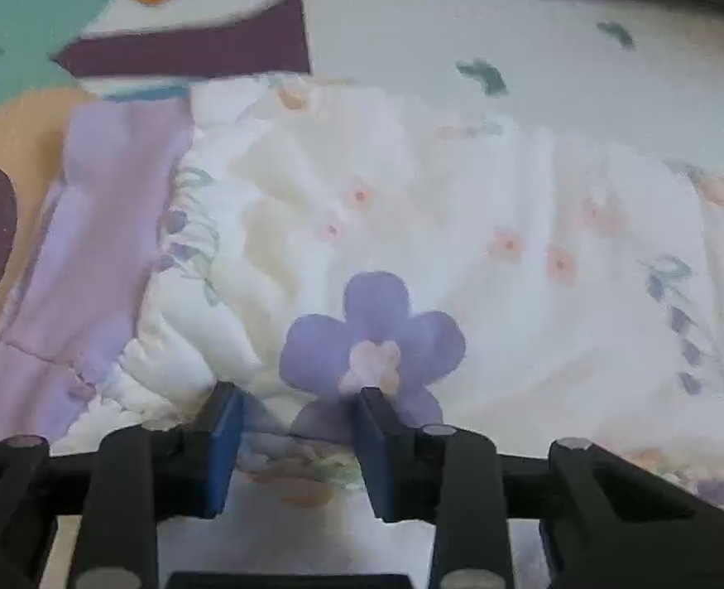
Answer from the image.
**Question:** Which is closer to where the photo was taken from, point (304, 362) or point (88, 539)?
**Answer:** point (88, 539)

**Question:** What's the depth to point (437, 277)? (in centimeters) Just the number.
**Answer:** 17.3

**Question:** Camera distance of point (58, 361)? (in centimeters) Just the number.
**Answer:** 14.9

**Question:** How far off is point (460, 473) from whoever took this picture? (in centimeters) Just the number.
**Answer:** 8.9

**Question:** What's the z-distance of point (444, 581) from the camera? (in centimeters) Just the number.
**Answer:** 6.4

